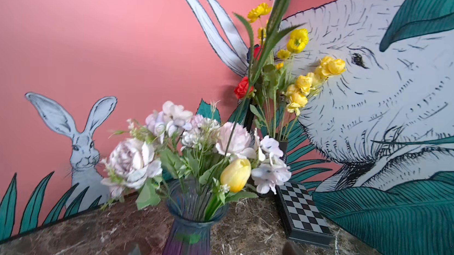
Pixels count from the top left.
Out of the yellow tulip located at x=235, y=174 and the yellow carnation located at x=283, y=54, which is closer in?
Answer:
the yellow tulip
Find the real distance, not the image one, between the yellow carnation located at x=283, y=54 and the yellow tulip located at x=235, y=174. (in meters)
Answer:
about 0.65 meters
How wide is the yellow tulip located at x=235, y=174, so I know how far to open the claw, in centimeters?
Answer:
about 3 centimeters
